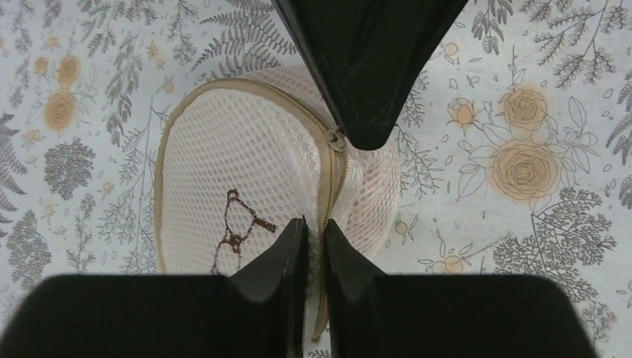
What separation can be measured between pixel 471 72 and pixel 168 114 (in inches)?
9.79

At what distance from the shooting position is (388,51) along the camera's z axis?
0.102 m

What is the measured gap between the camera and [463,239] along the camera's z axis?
22.6 centimetres

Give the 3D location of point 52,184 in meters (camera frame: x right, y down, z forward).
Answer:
(-0.256, 0.005, 0.329)

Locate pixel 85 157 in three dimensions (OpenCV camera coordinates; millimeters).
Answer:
(-219, -21, 322)

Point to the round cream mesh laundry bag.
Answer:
(236, 168)

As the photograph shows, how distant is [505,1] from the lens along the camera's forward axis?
0.768ft

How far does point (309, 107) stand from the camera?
151 mm

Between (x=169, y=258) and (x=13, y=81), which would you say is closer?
(x=169, y=258)

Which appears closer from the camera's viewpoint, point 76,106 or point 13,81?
point 76,106

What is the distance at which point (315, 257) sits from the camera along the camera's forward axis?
13.3 centimetres

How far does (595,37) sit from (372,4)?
21.3cm

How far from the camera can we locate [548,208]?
8.45 inches

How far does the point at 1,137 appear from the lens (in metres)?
0.354

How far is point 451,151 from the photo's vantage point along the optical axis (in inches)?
9.22

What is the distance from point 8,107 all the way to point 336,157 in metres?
0.400

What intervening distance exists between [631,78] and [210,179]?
266mm

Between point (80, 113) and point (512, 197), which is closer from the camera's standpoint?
point (512, 197)
